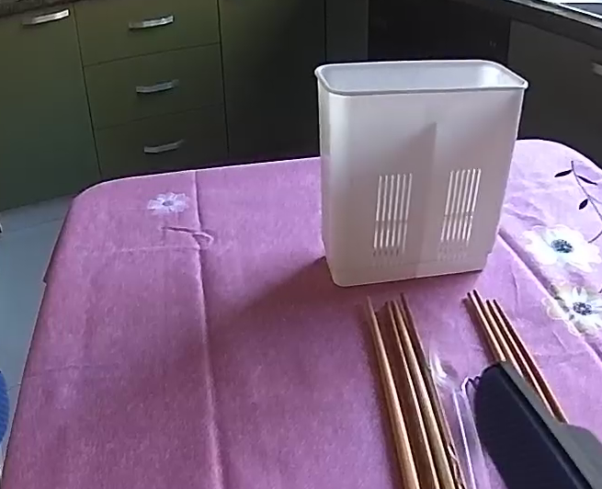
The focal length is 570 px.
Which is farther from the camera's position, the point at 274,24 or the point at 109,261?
the point at 274,24

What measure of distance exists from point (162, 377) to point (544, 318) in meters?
0.279

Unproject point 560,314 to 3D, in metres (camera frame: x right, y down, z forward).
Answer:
(0.200, 0.055, 0.402)

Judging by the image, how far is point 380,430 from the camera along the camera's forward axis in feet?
1.057

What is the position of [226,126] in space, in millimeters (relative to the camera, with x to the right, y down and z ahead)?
(-264, -423, 1986)

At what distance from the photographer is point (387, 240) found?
415 mm

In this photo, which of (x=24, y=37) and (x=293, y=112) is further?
(x=293, y=112)

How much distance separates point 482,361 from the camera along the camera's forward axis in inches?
14.45

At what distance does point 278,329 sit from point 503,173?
0.650 ft

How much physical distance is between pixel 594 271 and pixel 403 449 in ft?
0.834

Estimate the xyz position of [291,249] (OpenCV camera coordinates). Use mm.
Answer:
(-8, 4, 480)

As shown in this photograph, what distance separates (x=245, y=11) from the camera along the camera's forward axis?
70.24 inches

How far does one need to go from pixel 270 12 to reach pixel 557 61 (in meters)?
1.072

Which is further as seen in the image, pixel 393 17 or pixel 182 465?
pixel 393 17

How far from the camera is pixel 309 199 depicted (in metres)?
0.552

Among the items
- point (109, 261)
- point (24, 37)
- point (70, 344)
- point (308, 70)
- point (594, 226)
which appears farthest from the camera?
point (308, 70)

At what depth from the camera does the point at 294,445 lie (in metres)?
0.314

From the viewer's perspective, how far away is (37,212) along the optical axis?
6.060ft

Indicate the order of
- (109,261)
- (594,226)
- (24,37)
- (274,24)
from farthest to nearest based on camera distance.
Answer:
(274,24)
(24,37)
(594,226)
(109,261)

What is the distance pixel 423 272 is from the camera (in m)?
0.438

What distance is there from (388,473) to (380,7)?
5.149ft

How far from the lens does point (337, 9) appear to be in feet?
5.966

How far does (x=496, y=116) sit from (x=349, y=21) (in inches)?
61.25
